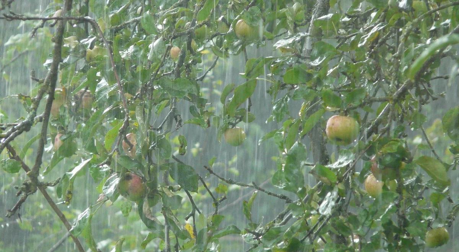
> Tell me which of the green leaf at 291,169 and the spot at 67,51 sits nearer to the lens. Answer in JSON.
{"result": "green leaf at 291,169"}
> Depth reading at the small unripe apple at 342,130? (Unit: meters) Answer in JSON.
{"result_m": 1.46}
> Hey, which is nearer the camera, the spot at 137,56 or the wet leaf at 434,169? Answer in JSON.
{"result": "wet leaf at 434,169"}
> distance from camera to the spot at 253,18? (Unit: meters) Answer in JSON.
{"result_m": 1.61}
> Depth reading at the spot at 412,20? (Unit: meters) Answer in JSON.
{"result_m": 1.39}
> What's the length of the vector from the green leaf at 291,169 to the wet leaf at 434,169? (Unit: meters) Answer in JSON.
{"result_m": 0.25}
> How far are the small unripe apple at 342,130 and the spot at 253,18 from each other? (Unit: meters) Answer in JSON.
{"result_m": 0.33}
